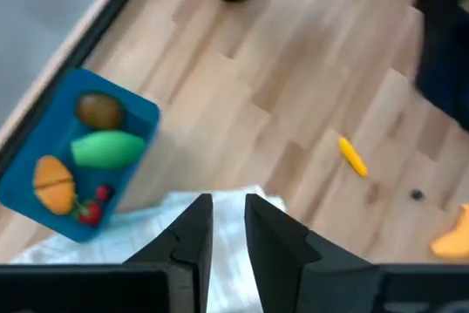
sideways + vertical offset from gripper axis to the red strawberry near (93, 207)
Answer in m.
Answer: Aligning the claw with the red strawberry near (93, 207) in gripper coordinates takes 0.157 m left and 0.126 m down.
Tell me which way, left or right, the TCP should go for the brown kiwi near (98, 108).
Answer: To center on the brown kiwi near (98, 108), the arm must translate left.
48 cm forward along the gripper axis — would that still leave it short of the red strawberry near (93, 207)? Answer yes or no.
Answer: No
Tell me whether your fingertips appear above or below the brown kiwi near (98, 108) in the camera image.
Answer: In the camera image, the fingertips are below the brown kiwi near (98, 108).
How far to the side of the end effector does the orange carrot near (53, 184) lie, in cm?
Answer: For the fingers to line up with the orange carrot near (53, 184), the hand should shift 20.5 cm left.
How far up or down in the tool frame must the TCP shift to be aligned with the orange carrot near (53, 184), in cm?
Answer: In gripper coordinates, the vertical correction needed to align with the orange carrot near (53, 184) is 9.5 cm down.
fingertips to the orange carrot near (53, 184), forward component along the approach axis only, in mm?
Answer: The approach-axis offset between the TCP and the orange carrot near (53, 184) is 226 mm.
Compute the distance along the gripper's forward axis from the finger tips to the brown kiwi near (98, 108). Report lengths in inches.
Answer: Counting only the direction the gripper points, the brown kiwi near (98, 108) is ahead of the jaw tips by 10.4 in.
